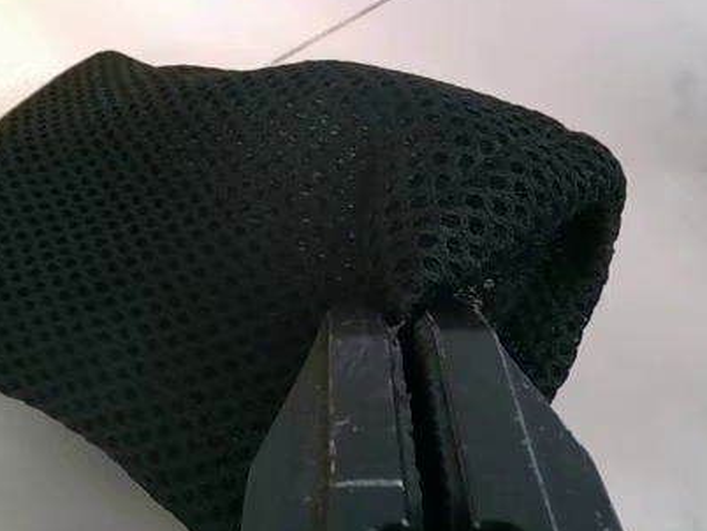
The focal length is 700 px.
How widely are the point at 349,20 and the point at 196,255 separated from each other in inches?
4.95

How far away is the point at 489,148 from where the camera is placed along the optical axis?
0.343ft

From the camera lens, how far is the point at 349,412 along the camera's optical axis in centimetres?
6.6

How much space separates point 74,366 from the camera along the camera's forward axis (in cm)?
11.7

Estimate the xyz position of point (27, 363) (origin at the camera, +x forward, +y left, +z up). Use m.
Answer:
(0.120, 0.058, -0.017)

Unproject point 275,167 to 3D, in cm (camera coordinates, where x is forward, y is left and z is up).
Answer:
(12.1, 1.4, 1.7)

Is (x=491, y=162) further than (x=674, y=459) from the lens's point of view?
No

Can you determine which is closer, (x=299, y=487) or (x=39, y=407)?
(x=299, y=487)

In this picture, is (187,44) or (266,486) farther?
(187,44)

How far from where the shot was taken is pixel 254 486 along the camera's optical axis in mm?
63

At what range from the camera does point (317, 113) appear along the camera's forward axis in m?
0.13

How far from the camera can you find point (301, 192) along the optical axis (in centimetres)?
11.6

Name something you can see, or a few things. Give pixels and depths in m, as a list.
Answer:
- pouch (220, 222): 0.119 m

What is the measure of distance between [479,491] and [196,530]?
5.8cm

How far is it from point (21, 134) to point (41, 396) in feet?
0.21

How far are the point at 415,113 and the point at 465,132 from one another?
11 mm

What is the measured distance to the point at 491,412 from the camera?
0.07 meters

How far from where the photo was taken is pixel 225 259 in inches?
4.54
